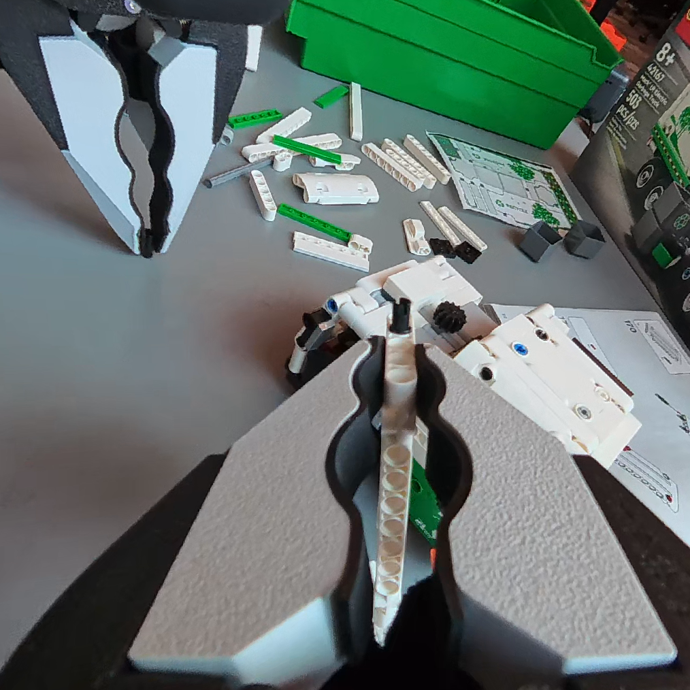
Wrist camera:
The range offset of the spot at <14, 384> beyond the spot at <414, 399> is 11.4 centimeters.
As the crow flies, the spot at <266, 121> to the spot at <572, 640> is 42.9 centimeters.
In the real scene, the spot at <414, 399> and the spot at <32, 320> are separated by 20.6 centimeters, point to point.
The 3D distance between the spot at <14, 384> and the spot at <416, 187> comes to 30.7 centimeters.
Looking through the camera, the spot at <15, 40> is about 21.8 centimeters away.
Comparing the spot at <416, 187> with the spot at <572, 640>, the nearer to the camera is the spot at <572, 640>.
